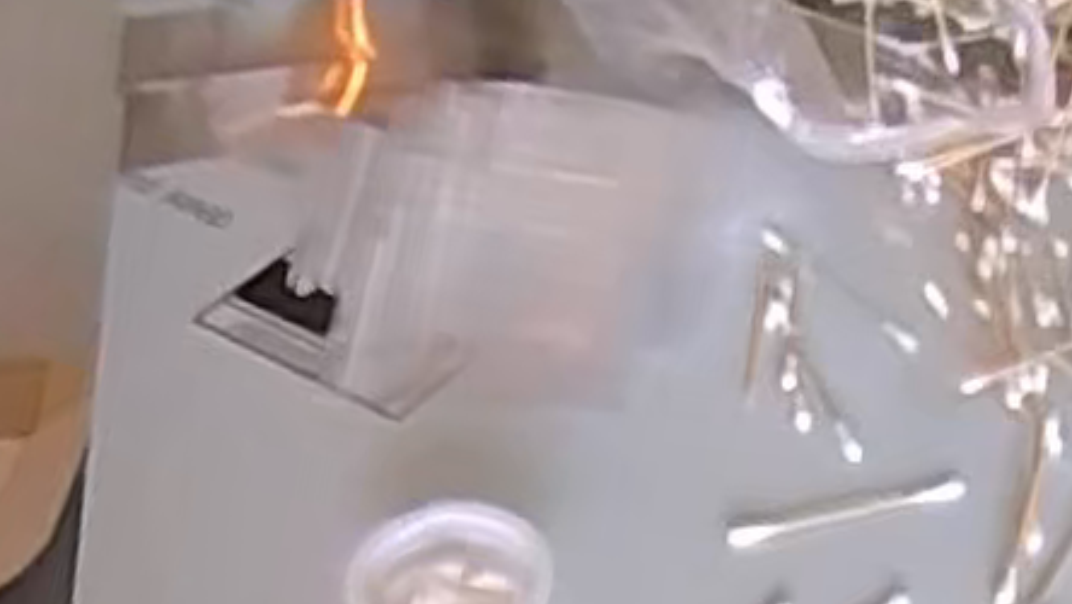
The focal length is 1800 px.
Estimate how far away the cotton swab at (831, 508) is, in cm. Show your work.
Opposite edges: (725, 537), (966, 486)
True size ≈ 7.3 cm
Apparent size = √((966 − 725)² + (537 − 486)²) = 246 px
Depth = focal length × true size ÷ apparent size = 1800 × 7.3 ÷ 246 = 53.4 cm
